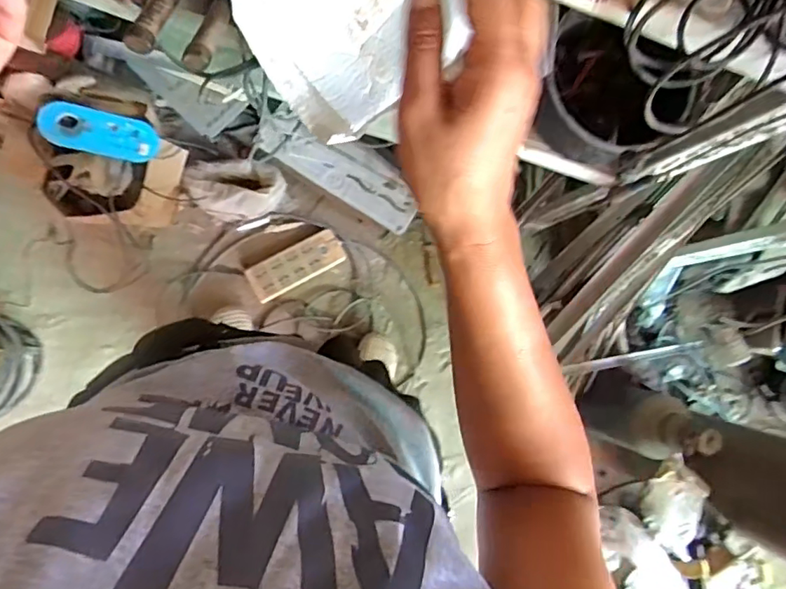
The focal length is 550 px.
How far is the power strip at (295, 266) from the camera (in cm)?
132.8
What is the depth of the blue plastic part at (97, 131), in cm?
101.7
